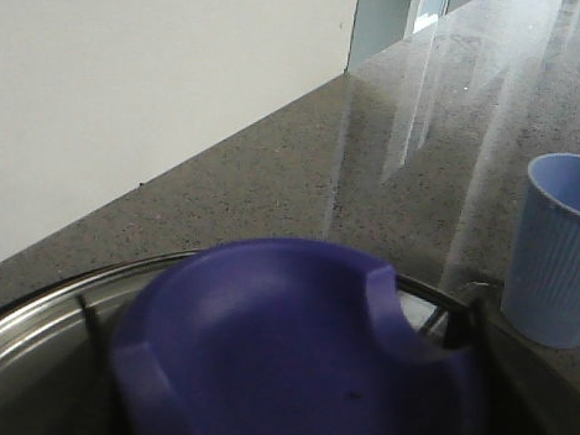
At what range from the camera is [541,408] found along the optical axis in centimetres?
8.9

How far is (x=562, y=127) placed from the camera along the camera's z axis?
0.679m

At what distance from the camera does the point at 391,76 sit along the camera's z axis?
2.462 feet

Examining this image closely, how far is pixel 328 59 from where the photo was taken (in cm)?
69.7

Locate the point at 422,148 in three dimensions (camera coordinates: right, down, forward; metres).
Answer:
(0.132, -0.069, 0.603)

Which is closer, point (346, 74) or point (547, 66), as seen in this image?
point (346, 74)

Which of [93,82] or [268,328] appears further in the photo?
[93,82]

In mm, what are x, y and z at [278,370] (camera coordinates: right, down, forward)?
(-2, 24, 100)

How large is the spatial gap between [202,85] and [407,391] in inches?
17.42

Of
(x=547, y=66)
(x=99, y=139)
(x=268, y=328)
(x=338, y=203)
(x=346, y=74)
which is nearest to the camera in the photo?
(x=268, y=328)

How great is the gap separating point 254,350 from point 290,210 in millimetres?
388

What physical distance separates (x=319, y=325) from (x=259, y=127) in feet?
1.648

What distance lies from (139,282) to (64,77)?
22.7 cm

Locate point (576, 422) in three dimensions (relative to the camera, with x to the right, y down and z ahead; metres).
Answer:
(0.038, 0.027, 0.083)

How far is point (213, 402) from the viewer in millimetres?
95

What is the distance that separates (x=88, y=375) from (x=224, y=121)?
0.478m

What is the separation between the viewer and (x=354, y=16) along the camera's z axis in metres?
0.710

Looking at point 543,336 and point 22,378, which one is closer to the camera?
point 22,378

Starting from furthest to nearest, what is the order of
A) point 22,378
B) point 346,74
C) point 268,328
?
point 346,74
point 268,328
point 22,378

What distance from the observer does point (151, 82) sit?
45.3 centimetres

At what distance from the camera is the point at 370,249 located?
0.462 m

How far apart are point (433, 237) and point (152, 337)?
1.352ft

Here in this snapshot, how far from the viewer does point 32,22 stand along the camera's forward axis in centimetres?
34.8
